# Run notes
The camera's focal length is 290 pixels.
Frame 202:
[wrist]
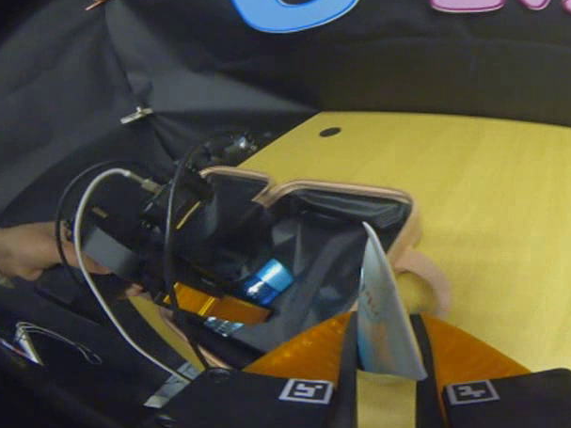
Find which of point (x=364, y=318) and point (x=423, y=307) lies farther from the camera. point (x=423, y=307)
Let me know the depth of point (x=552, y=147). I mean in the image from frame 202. 12.7 inches
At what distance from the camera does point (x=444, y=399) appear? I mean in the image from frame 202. 2.2 inches
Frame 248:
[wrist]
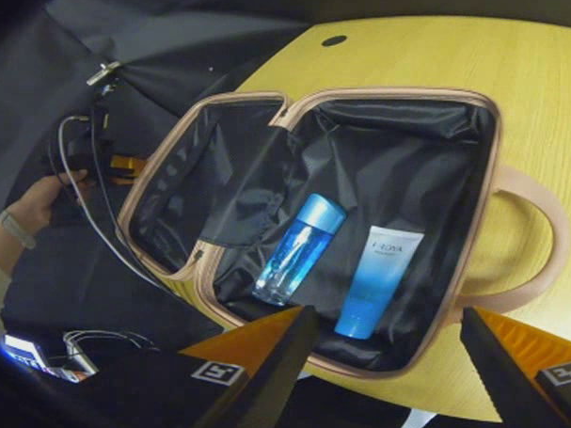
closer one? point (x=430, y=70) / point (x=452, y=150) point (x=452, y=150)
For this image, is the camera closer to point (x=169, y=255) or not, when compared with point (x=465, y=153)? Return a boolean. false
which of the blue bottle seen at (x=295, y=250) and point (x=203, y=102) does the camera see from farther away point (x=203, y=102)
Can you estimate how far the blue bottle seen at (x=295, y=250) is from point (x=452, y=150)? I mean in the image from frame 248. 7.6 inches
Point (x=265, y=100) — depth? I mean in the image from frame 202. 27.1 inches
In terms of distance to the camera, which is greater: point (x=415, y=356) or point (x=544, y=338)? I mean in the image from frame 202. point (x=544, y=338)
